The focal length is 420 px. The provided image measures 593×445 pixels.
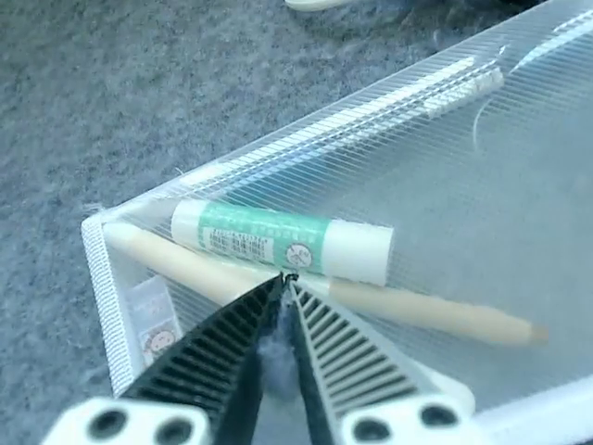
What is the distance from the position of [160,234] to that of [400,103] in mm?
119

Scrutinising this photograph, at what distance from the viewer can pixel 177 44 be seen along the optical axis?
0.219 meters

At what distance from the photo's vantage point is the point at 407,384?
0.085 meters

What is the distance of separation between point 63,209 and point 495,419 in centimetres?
20.7

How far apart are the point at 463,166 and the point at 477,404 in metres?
0.085

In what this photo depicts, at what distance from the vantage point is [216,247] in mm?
180

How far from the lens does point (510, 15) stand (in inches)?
6.91

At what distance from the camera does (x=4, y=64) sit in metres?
0.252

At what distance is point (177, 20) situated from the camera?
0.224m

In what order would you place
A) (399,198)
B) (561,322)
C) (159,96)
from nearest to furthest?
(561,322)
(399,198)
(159,96)

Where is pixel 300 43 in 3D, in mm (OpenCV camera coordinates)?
(2, -84, 198)

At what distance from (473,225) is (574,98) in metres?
0.062

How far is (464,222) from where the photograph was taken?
15.6 cm

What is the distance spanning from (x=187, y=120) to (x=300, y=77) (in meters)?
0.058

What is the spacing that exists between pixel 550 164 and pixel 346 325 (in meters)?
0.105

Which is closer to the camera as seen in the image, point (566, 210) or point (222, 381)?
point (222, 381)

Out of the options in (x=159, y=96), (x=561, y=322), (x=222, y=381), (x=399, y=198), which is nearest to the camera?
(x=222, y=381)

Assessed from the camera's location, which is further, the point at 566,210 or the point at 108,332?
the point at 108,332

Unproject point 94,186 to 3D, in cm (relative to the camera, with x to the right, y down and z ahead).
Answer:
(-10.1, -1.7, 20.8)

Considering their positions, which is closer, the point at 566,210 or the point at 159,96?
the point at 566,210

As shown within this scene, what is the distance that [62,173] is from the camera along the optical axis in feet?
0.709

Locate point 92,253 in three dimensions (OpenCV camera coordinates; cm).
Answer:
(-9.5, 1.5, 19.4)

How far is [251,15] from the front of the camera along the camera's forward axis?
211 millimetres
